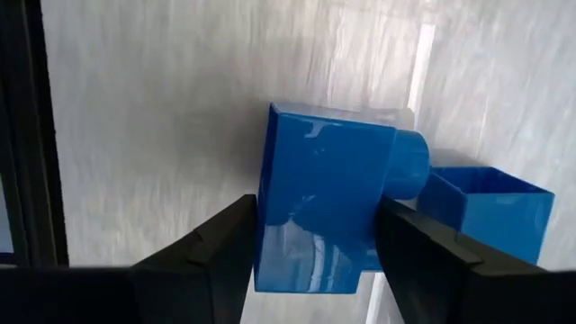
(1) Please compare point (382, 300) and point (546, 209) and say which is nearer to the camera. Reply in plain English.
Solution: Checking point (382, 300) against point (546, 209), the one with less depth is point (546, 209).
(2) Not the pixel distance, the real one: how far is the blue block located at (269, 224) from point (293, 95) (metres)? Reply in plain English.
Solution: Taking depth into account, the blue block located at (269, 224) and point (293, 95) are 0.054 m apart.
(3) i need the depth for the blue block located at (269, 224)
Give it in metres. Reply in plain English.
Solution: The camera sees the blue block located at (269, 224) at a depth of 0.091 m.
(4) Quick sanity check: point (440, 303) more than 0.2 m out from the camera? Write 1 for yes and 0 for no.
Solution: 0
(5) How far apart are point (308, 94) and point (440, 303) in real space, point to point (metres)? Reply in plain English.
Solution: The estimated distance from point (440, 303) to point (308, 94) is 0.083 m.
